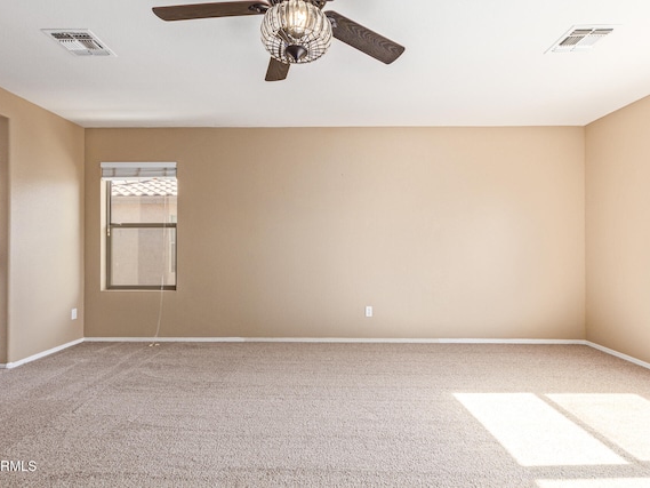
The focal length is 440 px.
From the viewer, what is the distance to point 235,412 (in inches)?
112

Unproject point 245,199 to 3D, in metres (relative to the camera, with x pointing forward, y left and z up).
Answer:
(4.98, 0.91, 0.51)

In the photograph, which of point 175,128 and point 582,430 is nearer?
point 582,430

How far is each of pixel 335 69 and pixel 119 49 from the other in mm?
1527

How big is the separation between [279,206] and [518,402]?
3.09 metres

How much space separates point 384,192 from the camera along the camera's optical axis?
4967 millimetres

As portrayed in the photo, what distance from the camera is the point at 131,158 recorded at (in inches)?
197

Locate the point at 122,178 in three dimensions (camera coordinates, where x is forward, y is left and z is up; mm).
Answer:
(5065, 2349, 756)

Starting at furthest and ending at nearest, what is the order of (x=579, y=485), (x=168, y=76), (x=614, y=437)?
(x=168, y=76)
(x=614, y=437)
(x=579, y=485)

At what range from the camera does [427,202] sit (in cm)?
496

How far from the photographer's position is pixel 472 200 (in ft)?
16.2

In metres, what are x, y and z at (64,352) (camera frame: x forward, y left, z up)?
(4.41, 2.63, -1.10)

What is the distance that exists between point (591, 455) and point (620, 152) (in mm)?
3228

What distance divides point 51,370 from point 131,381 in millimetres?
859

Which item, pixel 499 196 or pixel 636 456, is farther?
pixel 499 196

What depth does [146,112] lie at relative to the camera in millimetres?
4433

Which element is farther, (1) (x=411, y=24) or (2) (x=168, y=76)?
(2) (x=168, y=76)

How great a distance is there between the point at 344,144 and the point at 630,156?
2809mm

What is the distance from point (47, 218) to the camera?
4322 millimetres

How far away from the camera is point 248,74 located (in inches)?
136

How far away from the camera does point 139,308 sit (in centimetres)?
499

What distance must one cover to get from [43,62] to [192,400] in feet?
8.82

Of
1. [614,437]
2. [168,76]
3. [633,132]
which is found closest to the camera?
[614,437]
